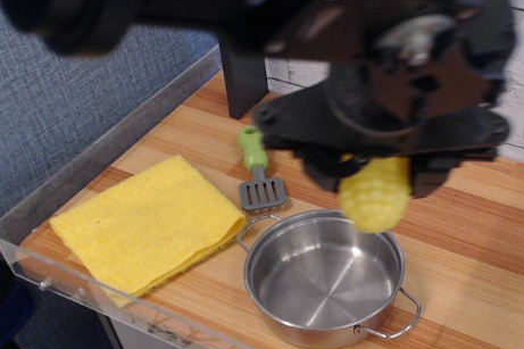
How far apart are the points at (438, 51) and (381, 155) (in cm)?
10.5
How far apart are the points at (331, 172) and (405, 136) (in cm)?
5.1
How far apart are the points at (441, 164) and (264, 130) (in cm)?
7.4
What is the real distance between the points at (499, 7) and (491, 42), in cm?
1.1
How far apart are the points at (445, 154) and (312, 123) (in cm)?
5.7
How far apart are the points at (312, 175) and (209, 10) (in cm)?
16.4
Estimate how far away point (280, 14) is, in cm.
14.5
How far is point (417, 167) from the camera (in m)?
0.293
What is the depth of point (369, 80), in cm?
19.5
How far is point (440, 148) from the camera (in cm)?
27.3
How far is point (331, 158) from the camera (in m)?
0.290
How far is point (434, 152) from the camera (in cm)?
28.7
